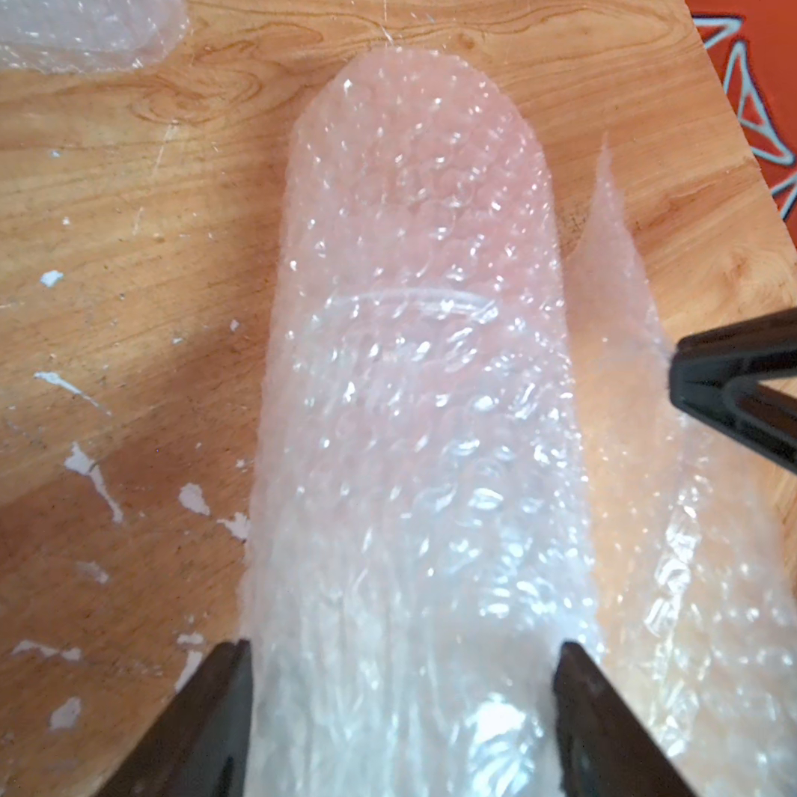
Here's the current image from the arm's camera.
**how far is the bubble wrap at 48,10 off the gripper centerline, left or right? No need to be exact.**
Left 10 centimeters

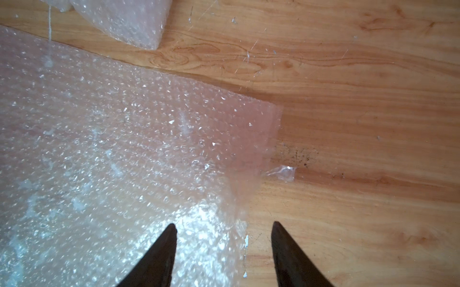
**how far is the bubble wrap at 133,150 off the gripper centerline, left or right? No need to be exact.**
Left 10 centimeters

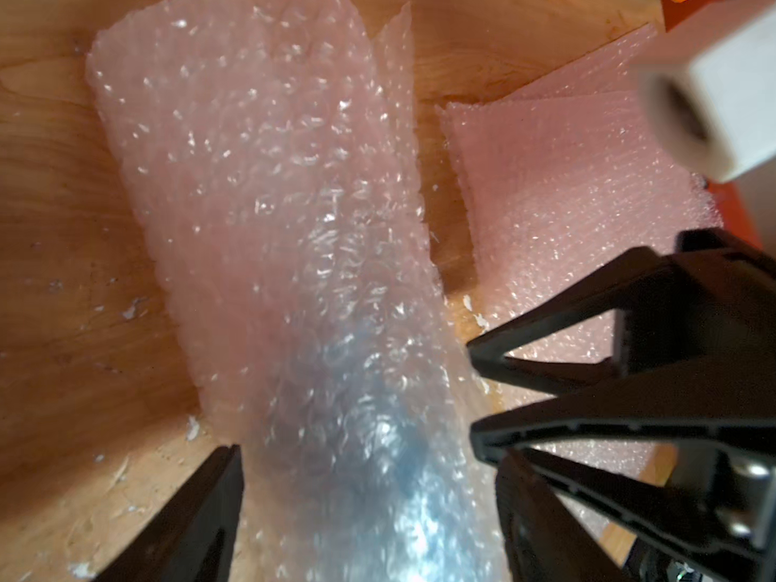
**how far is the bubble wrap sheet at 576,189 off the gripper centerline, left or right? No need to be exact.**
Right 16 centimeters

